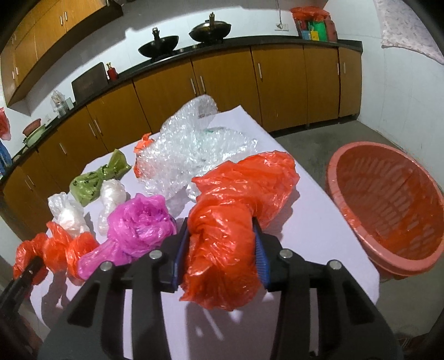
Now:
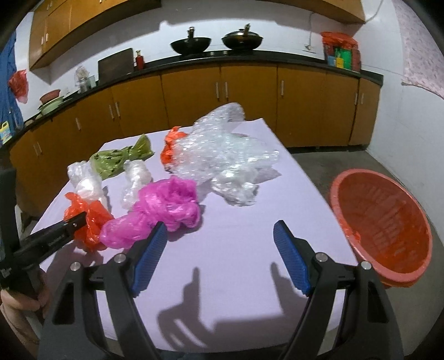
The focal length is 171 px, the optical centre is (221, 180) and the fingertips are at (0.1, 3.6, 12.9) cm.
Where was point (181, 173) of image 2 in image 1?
[148, 188]
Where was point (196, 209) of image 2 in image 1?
[171, 226]
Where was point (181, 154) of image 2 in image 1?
[144, 167]
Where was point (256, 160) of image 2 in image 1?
[231, 156]
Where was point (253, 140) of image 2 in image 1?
[227, 133]
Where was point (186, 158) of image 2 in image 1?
[151, 170]
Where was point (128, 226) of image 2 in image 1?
[102, 258]
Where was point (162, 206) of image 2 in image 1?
[130, 232]
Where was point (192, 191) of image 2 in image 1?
[161, 208]
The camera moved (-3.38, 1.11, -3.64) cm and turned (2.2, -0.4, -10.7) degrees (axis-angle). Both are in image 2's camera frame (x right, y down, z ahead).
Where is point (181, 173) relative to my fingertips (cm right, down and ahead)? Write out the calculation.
In image 1: (148, 188)
Lens distortion: too large to triangulate
Depth by eye ~ 24.1 cm
Right of the camera = (x - centre x) * depth / focal length = (181 - 221) * 24.1 / 171 = -5.6 cm
Down from the camera = (y - centre y) * depth / focal length = (173 - 180) * 24.1 / 171 = -1.0 cm
From the fingertips = (right, down, depth) - fingertips = (-5.6, -1.0, 24.1) - (0.1, 3.6, 12.9) = (-5.7, -4.6, 11.2) cm
Is that point where the fingertips would close? no
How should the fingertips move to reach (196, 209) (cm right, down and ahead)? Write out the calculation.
In image 1: (171, 226)
Lens distortion: too large to triangulate
Depth by eye ~ 21.6 cm
Right of the camera = (x - centre x) * depth / focal length = (196 - 221) * 21.6 / 171 = -3.2 cm
Down from the camera = (y - centre y) * depth / focal length = (209 - 180) * 21.6 / 171 = 3.7 cm
From the fingertips = (right, down, depth) - fingertips = (-3.2, 3.7, 21.6) - (0.1, 3.6, 12.9) = (-3.3, 0.1, 8.7) cm
Is that point where the fingertips would close? no
